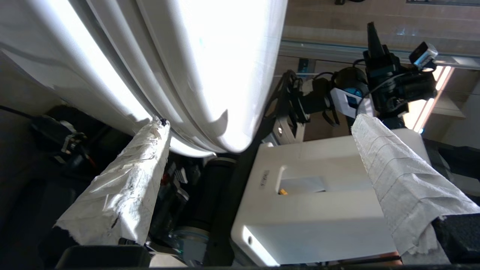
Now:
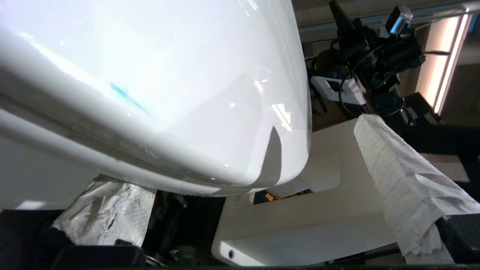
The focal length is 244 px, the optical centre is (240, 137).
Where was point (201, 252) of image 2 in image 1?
[219, 233]
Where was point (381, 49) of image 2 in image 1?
[401, 77]
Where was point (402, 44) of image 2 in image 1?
[420, 76]
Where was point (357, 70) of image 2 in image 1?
[375, 91]
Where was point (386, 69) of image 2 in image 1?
[401, 96]
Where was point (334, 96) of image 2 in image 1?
[348, 112]
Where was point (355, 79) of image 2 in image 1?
[370, 100]
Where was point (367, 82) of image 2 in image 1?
[380, 105]
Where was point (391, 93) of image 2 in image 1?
[399, 119]
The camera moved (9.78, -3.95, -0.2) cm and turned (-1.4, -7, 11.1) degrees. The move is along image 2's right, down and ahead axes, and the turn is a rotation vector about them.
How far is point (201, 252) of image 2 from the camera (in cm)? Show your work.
In image 1: (219, 233)
Lens distortion: small
Without the rotation = (219, 233) rotated by (1.4, 7, -11.1) degrees = (267, 226)
Parallax in x = 267 - 201 = 66 px
Pixels from centre = 267 - 240 = 27 px
Depth = (focal length * move right - pixels from centre * move ahead) / parallax = (244 * 9.78 - 27 * (-0.2)) / 66 = (2386.32 - (-5.4)) / 66 = 2391.72 / 66 = 36.2 cm
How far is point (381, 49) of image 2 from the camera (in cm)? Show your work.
In image 1: (401, 77)
Lens distortion: small
Without the rotation = (401, 77) rotated by (1.4, 7, -11.1) degrees = (432, 29)
Parallax in x = 432 - 381 = 51 px
Pixels from centre = 432 - 240 = 192 px
Depth = (focal length * move right - pixels from centre * move ahead) / parallax = (244 * 9.78 - 192 * (-0.2)) / 51 = (2386.32 - (-38.4)) / 51 = 2424.72 / 51 = 47.5 cm
